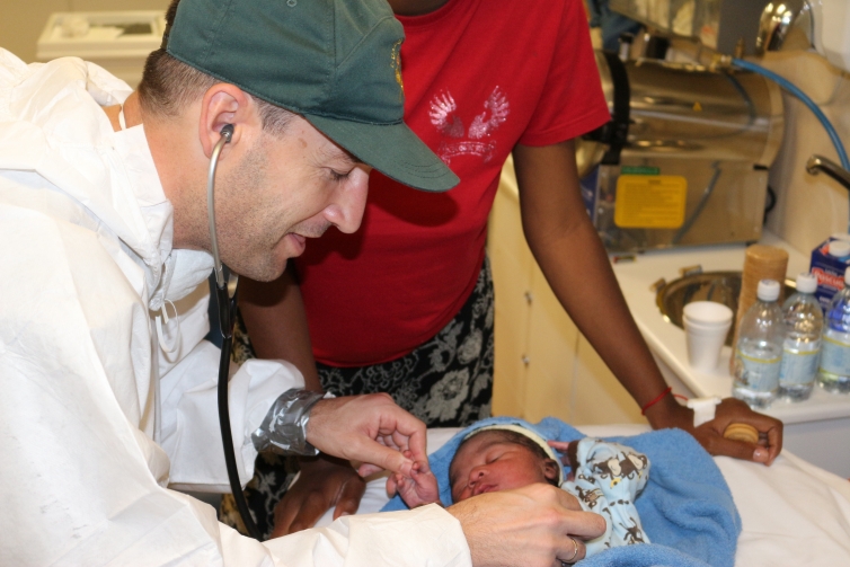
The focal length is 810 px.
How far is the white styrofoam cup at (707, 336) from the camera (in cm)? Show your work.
Edge pixels: (707, 300), (707, 372)
True size ≈ 14.7 cm
Size in pixels = 372 − 300 = 72 px
Distance = focal length × true size / size in pixels = 810 × 14.7 / 72 = 165.4 cm
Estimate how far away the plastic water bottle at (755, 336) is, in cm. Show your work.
Edge pixels: (768, 279), (751, 407)
True size ≈ 25.1 cm
Size in pixels = √((768 − 751)² + (407 − 279)²) = 129 px
Distance = focal length × true size / size in pixels = 810 × 25.1 / 129 = 157.6 cm
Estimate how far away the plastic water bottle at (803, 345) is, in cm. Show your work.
Edge pixels: (804, 273), (799, 400)
True size ≈ 24.7 cm
Size in pixels = √((804 − 799)² + (400 − 273)²) = 127 px
Distance = focal length × true size / size in pixels = 810 × 24.7 / 127 = 157.5 cm
